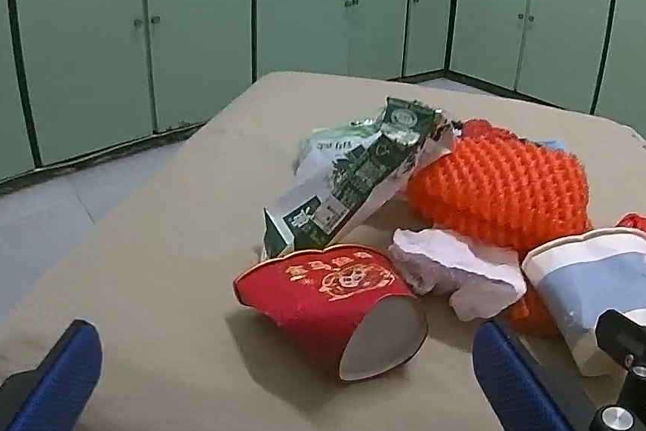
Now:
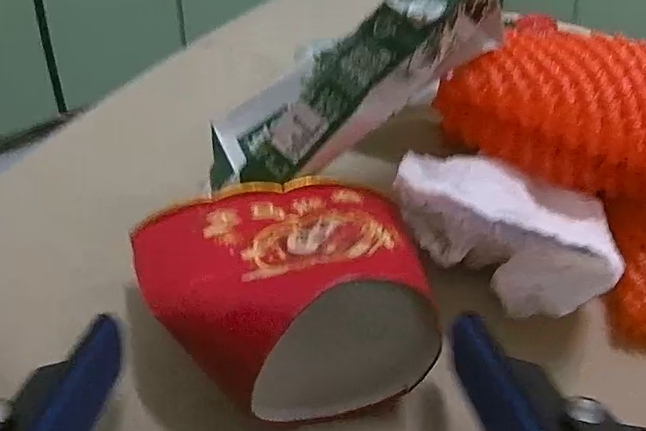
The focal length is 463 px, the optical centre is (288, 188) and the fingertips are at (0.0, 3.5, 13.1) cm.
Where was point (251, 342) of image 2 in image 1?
[338, 336]
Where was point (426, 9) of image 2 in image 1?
[407, 137]
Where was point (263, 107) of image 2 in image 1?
[300, 197]
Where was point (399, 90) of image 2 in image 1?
[389, 187]
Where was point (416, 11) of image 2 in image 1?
[401, 139]
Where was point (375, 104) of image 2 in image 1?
[375, 197]
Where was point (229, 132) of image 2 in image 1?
[277, 214]
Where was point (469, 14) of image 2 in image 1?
[433, 137]
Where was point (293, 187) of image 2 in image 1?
[329, 249]
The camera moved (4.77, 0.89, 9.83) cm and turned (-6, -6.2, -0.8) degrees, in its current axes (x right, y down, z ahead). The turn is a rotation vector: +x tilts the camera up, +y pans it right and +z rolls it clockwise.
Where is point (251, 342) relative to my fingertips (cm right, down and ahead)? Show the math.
In image 1: (338, 336)
Lens distortion: small
Without the rotation = (338, 336) rotated by (6, 6.2, 0.8) degrees = (386, 287)
Disparity in x = 386 - 251 = 135 px
Pixels from centre = 386 - 288 = 98 px
Depth = (focal length * move right - pixels from centre * move ahead) / disparity = (463 * 4.77 - 98 * 9.83) / 135 = (2208.51 - 963.34) / 135 = 1245.17 / 135 = 9.2 cm
Right of the camera = (x - centre x) * depth / focal length = (251 - 288) * 9.2 / 463 = -0.7 cm
Down from the camera = (y - centre y) * depth / focal length = (342 - 188) * 9.2 / 463 = 3.1 cm
From the fingertips = (right, down, depth) - fingertips = (-0.7, 3.1, 9.2) - (0.0, 3.5, 13.1) = (-0.7, -0.4, -3.9) cm
Between the fingers? maybe
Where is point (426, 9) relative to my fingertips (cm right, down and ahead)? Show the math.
In image 1: (407, 137)
Lens distortion: too large to triangulate
Depth by eye ~ 14.1 cm
Right of the camera ~ 4.6 cm
Down from the camera ~ -6.0 cm
From the fingertips = (right, down, depth) - fingertips = (4.6, -6.0, 14.1) - (0.0, 3.5, 13.1) = (4.6, -9.5, 1.0) cm
Between the fingers? no
